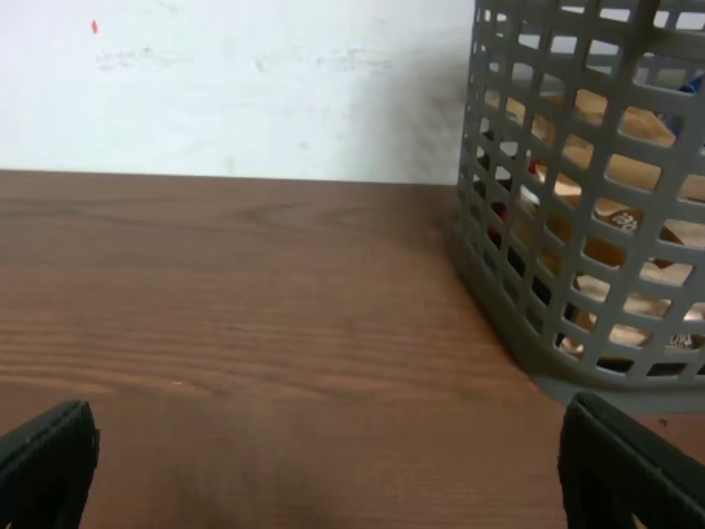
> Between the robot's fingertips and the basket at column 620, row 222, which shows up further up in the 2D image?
The basket at column 620, row 222
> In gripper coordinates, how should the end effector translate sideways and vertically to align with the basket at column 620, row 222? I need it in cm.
Right by 16.7 centimeters, down by 2.7 centimeters
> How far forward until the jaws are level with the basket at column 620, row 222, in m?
Roughly 0.166 meters
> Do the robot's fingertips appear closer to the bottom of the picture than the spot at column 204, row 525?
No
